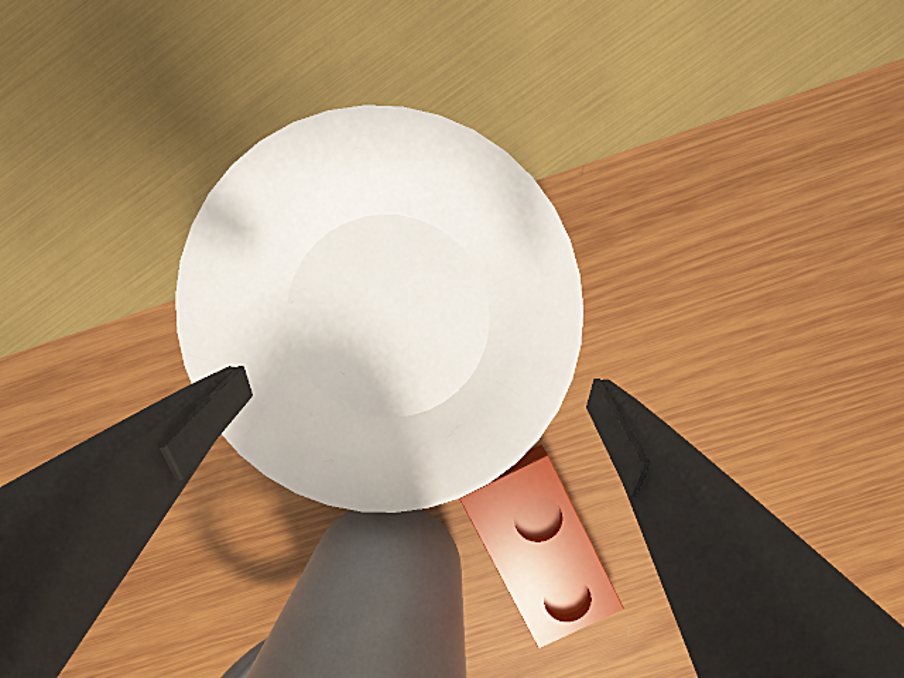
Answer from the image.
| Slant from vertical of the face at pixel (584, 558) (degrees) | 90 |
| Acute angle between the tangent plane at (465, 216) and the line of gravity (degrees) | 63 |
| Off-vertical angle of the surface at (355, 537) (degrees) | 0 |
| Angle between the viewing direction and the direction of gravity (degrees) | 6 |
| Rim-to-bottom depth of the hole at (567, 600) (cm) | 0.4 |
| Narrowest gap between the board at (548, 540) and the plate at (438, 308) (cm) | 1.2 |
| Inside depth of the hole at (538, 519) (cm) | 0.3 |
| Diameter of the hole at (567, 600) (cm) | 2.2 |
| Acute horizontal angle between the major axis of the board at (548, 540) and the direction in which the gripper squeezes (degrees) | 61 |
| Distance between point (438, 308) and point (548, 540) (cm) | 11.7 |
